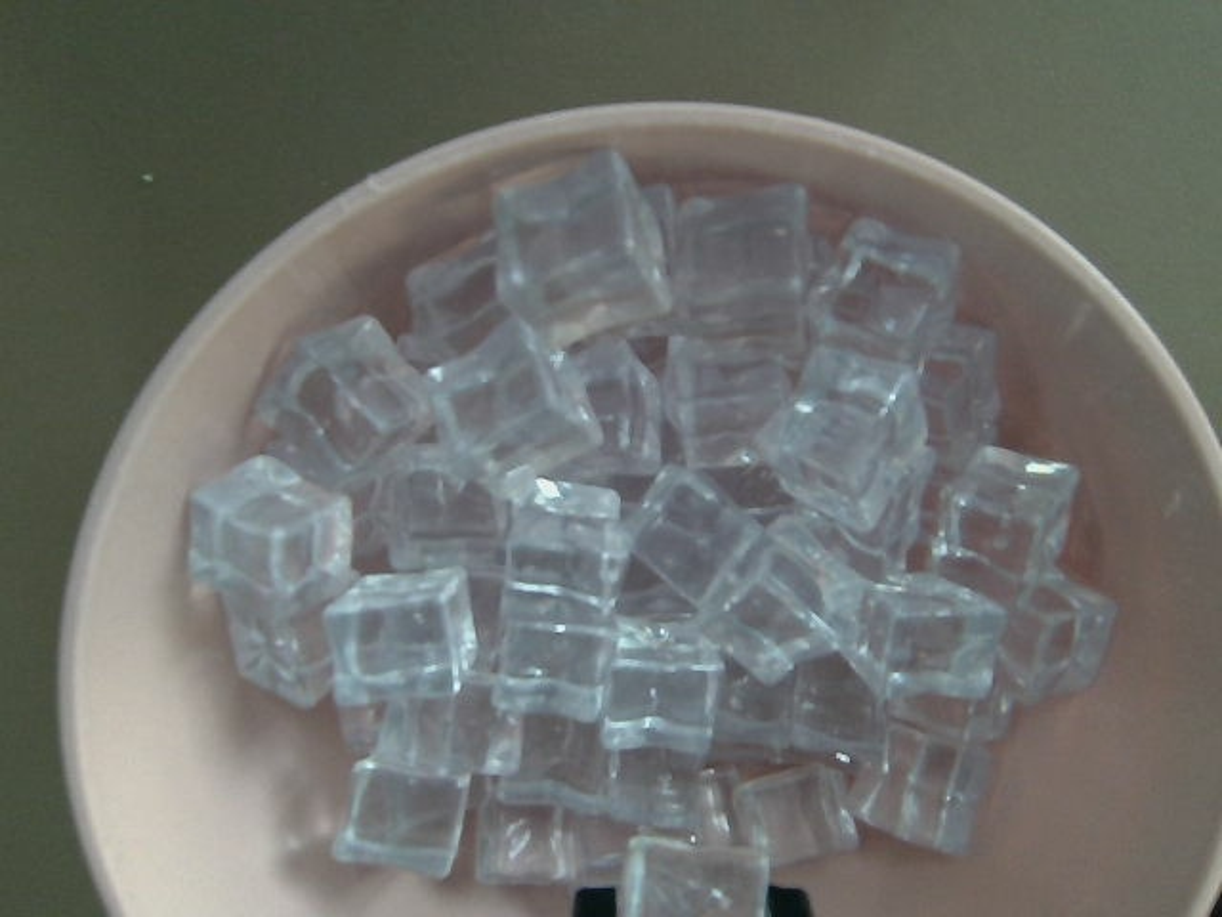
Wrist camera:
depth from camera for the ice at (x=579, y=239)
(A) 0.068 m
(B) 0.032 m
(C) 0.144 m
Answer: C
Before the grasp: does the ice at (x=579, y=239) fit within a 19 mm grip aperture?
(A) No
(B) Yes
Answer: A
